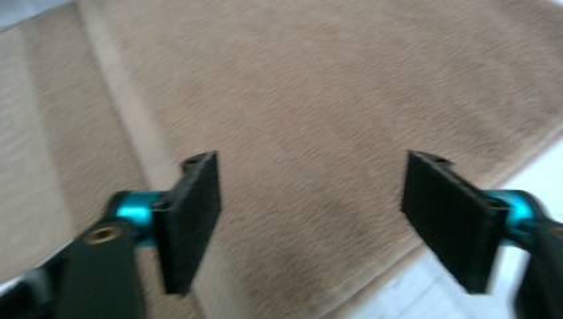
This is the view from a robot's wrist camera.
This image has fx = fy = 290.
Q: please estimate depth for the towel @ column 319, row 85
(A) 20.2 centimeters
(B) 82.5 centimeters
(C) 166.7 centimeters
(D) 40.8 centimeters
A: A
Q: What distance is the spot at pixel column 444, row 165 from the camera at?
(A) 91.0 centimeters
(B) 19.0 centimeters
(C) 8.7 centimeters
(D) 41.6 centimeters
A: C
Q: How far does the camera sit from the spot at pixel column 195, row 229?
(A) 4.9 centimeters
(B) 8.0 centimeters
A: B
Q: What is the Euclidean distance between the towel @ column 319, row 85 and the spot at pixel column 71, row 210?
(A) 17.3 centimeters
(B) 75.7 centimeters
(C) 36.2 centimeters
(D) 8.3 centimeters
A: A
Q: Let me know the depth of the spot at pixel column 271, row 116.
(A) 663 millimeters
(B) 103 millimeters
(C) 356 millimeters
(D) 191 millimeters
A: D
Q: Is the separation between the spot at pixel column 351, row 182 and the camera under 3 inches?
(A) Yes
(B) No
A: B
